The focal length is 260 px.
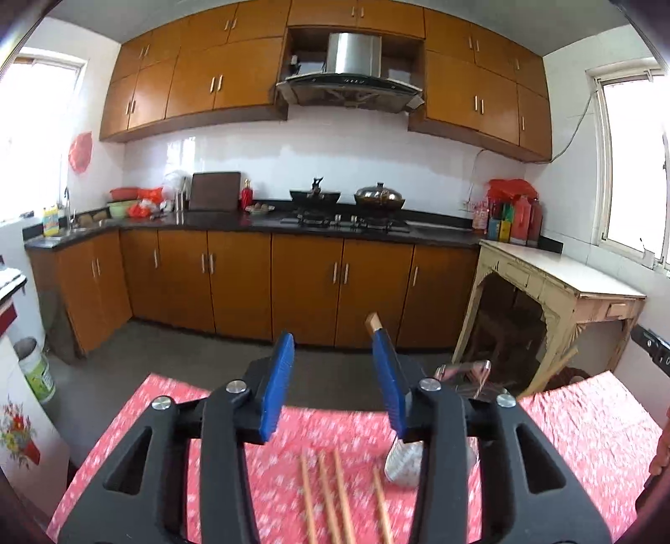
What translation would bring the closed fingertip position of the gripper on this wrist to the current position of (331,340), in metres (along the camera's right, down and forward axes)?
(-0.020, 0.359, 1.330)

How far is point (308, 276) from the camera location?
1327 mm

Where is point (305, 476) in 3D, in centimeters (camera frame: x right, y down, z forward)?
(-3.7, 26.1, 25.2)

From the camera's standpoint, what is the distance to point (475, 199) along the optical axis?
1.712 m

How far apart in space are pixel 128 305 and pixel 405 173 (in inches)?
85.61

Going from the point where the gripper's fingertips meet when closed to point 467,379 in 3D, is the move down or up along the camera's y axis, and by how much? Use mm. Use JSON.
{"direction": "down", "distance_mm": 96}

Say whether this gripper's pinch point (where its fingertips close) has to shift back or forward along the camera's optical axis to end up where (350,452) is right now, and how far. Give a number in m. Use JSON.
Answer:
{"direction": "forward", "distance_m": 0.167}

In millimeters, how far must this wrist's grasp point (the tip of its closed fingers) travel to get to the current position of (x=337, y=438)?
283

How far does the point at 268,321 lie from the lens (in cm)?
141.9

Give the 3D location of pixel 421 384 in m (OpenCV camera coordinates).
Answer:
(0.029, 0.037, 0.077)

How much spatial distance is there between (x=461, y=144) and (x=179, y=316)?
7.543 feet

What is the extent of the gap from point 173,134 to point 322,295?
5.733ft

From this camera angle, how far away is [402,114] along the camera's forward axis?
1.537m

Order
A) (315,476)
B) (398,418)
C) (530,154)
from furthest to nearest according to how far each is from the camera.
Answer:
(530,154), (315,476), (398,418)

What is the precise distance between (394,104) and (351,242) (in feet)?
3.203

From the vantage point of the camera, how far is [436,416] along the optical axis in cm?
6.2

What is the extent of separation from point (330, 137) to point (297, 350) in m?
1.407

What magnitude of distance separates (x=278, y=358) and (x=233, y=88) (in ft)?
5.467

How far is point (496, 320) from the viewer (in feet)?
3.490

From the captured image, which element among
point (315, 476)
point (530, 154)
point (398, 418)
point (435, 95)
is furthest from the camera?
point (530, 154)

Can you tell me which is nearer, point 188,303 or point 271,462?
point 271,462

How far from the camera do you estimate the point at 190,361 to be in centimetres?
120.6

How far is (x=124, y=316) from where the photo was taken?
1332mm

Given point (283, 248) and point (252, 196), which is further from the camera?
point (252, 196)

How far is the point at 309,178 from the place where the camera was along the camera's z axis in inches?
66.40

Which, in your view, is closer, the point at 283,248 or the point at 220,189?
the point at 283,248

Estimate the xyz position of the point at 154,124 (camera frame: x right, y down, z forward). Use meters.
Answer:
(-1.238, -1.017, 1.238)
